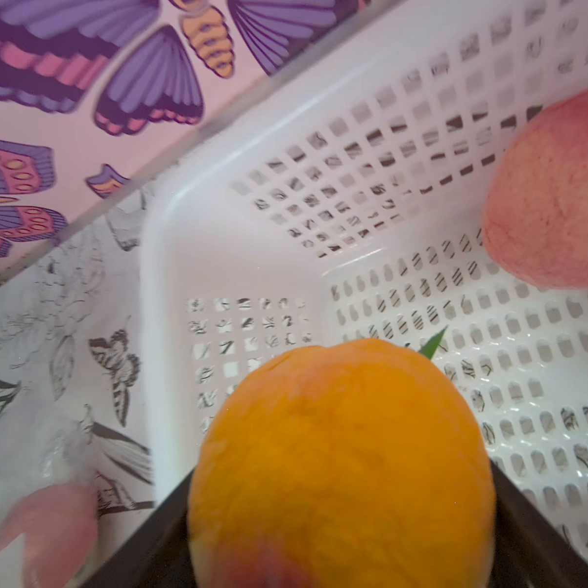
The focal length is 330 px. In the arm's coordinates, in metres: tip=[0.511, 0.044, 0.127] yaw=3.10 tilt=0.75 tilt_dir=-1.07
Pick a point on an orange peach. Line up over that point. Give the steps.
Orange peach: pixel (340, 432)
Spot straight below the gripper: (345, 477)
Error right in the picture ≈ 0.012 m
Error up in the picture ≈ 0.019 m
Picture right, in the arm's axes = (cos(yaw), sin(yaw)) = (cos(3.10), sin(3.10)) = (-0.999, 0.042)
Picture up, in the arm's axes = (-sin(yaw), cos(yaw)) = (-0.042, -0.999)
Move = error right × picture right + error up × picture up = 0.012 × (-0.999, 0.042) + 0.019 × (-0.042, -0.999) = (-0.013, -0.018) m
Target = tip + move = (0.511, 0.044) + (-0.013, -0.018) = (0.498, 0.026) m
Length of the move = √((-0.013)² + (-0.018)²) = 0.022 m
Already lined up (within 0.02 m)? 0.022 ≥ 0.02, so no
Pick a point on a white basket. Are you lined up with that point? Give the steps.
White basket: pixel (159, 284)
Spot straight below the gripper: (345, 477)
Error right in the picture ≈ -0.098 m
Error up in the picture ≈ 0.059 m
Picture right, in the arm's axes = (cos(yaw), sin(yaw)) = (cos(3.10), sin(3.10)) = (-0.999, 0.042)
Picture up, in the arm's axes = (-sin(yaw), cos(yaw)) = (-0.042, -0.999)
Move = error right × picture right + error up × picture up = -0.098 × (-0.999, 0.042) + 0.059 × (-0.042, -0.999) = (0.095, -0.063) m
Target = tip + move = (0.511, 0.044) + (0.095, -0.063) = (0.606, -0.019) m
Length of the move = √(0.095² + (-0.063)²) = 0.114 m
Lined up (within 0.02 m)? 0.114 ≥ 0.02, so no
